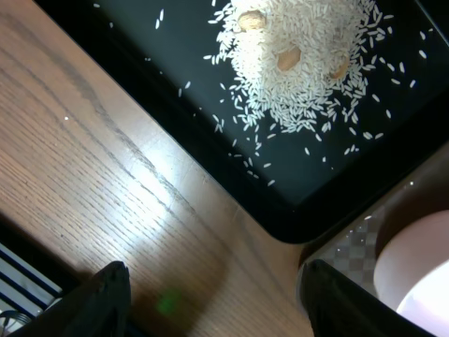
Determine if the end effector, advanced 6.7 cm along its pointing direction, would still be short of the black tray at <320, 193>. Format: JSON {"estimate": true}
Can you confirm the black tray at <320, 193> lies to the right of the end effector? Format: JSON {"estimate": true}
